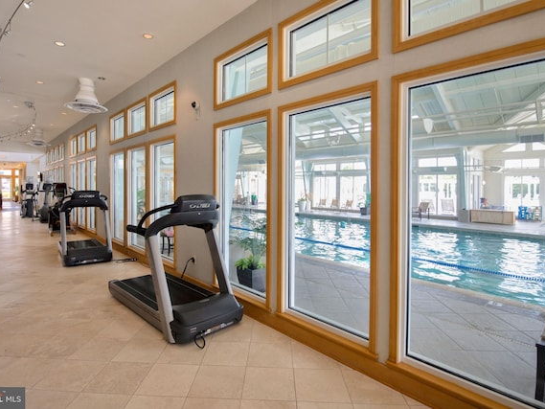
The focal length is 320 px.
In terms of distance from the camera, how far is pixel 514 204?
11.5 feet

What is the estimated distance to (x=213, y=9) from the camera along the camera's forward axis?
3.87 metres

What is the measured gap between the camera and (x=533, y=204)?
3090 mm

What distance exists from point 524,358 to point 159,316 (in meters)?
3.40

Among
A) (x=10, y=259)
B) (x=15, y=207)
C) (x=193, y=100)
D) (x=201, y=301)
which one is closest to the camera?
(x=201, y=301)

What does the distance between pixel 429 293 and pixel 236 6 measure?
14.7 feet

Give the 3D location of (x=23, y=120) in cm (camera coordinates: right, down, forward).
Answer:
(-843, -285, 1064)

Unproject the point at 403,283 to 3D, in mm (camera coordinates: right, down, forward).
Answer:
(1018, 611, 2512)

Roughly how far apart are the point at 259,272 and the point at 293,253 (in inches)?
35.6

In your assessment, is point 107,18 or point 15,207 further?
point 15,207

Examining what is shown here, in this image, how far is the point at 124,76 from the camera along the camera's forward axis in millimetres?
6208

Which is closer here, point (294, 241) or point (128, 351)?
point (128, 351)

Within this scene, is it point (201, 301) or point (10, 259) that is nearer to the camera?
point (201, 301)

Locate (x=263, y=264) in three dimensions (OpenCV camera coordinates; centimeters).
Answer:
(-12, 82, 433)

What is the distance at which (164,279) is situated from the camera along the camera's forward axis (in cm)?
321

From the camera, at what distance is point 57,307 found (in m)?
3.93

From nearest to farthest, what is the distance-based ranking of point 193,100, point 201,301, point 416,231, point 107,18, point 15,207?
point 416,231 < point 201,301 < point 107,18 < point 193,100 < point 15,207

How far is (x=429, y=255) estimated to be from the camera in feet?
23.2

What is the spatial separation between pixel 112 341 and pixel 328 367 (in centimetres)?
209

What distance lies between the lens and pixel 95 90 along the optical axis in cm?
709

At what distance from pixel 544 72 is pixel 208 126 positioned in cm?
359

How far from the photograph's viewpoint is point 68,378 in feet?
8.20

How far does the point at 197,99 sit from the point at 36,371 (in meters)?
3.71
